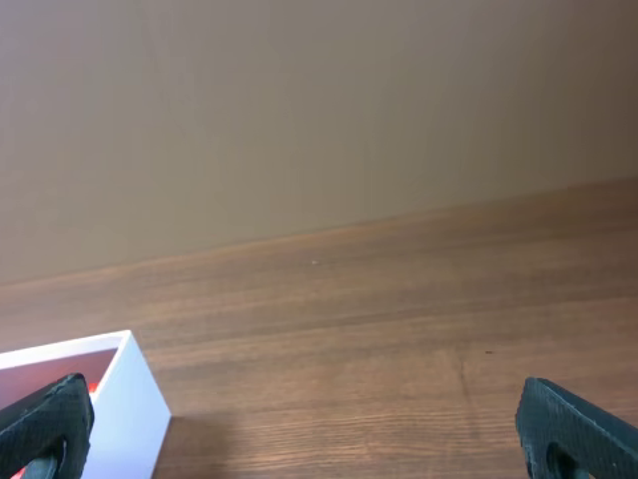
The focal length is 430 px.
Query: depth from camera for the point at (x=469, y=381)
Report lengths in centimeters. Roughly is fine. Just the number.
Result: 33
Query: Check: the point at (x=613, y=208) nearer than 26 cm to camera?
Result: No
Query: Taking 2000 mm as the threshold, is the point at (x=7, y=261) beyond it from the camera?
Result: No
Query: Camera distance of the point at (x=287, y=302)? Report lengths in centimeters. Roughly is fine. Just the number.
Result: 48
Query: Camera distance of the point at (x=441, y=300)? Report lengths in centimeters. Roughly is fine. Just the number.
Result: 43
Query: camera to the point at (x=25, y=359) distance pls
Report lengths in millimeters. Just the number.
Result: 327
